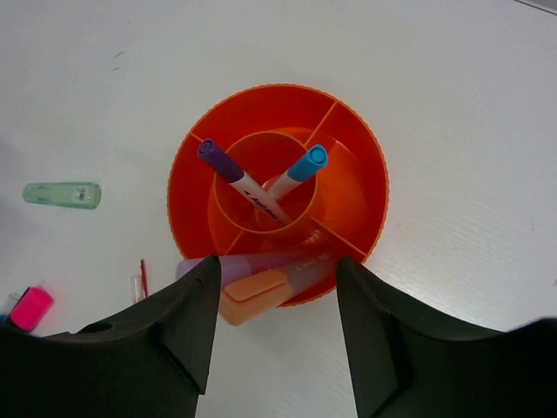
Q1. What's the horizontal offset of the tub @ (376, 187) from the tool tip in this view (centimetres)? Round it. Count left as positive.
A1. -7

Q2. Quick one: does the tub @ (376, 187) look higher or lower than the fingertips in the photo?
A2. Higher.

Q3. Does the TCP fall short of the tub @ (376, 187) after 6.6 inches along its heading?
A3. No.

